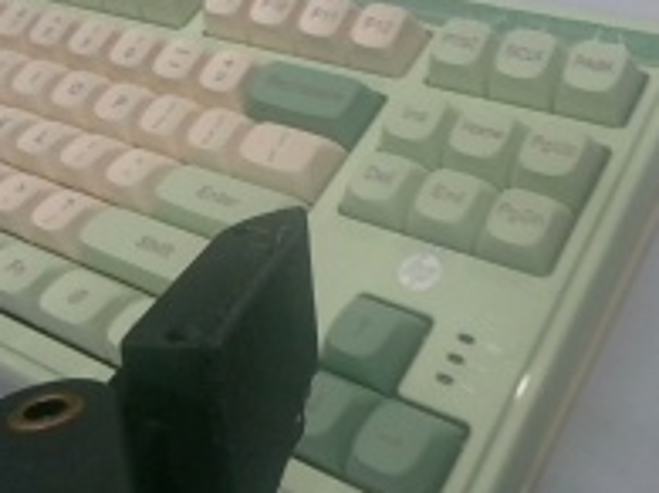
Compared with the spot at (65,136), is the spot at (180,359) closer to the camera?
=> Yes.
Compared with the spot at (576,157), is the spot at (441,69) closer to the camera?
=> No.
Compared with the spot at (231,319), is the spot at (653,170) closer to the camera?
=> No.
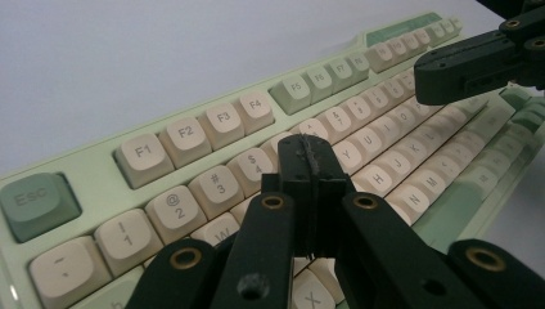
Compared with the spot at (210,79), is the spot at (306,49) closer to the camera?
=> No.
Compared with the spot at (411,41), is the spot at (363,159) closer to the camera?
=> Yes.
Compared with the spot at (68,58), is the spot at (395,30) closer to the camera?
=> No.
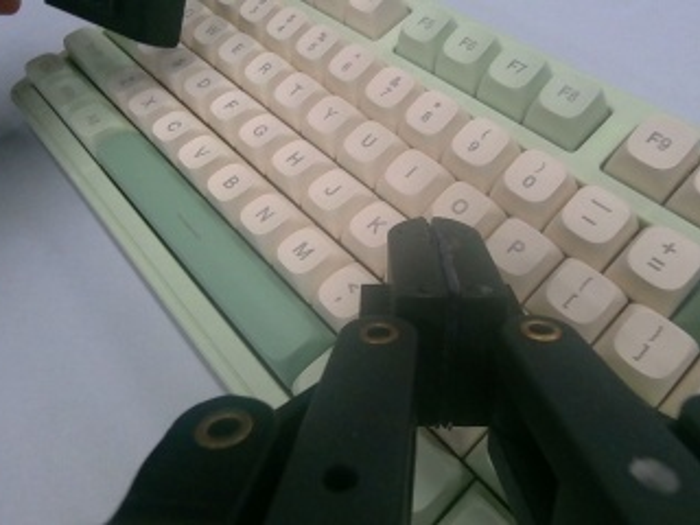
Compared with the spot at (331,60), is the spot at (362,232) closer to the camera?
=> Yes.
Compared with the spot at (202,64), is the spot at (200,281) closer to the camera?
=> Yes.
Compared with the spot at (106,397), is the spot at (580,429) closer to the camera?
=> Yes.
